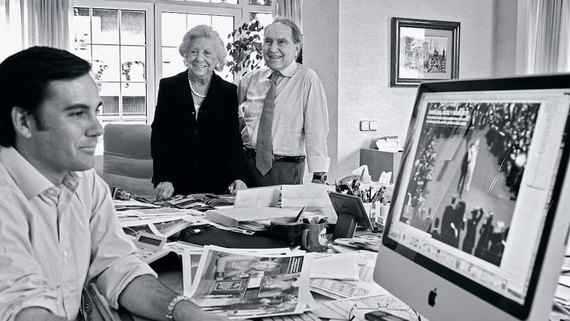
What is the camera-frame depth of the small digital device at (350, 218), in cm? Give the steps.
Edges: (333, 191), (333, 240)
Actual size across the view: about 15.1 cm
Size in pixels = 240 - 191 = 49 px
Focal length: about 550 px
Distance = focal length * actual size / size in pixels = 550 * 15.1 / 49 = 169.5 cm
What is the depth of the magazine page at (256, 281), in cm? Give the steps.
Edges: (185, 292), (313, 300)
Actual size across the view: about 27.8 cm
Size in pixels = sqrt((313 - 185)^2 + (300 - 292)^2) = 128 px
Distance = focal length * actual size / size in pixels = 550 * 27.8 / 128 = 119.5 cm
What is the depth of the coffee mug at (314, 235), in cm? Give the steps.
Edges: (314, 223), (314, 252)
Actual size across the view: about 8.1 cm
Size in pixels = 252 - 223 = 29 px
Distance = focal length * actual size / size in pixels = 550 * 8.1 / 29 = 153.6 cm
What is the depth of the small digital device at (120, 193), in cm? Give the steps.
Edges: (111, 192), (131, 195)
Actual size across the view: about 9.0 cm
Size in pixels = sqrt((131 - 111)^2 + (195 - 192)^2) = 20 px
Distance = focal length * actual size / size in pixels = 550 * 9.0 / 20 = 247.5 cm
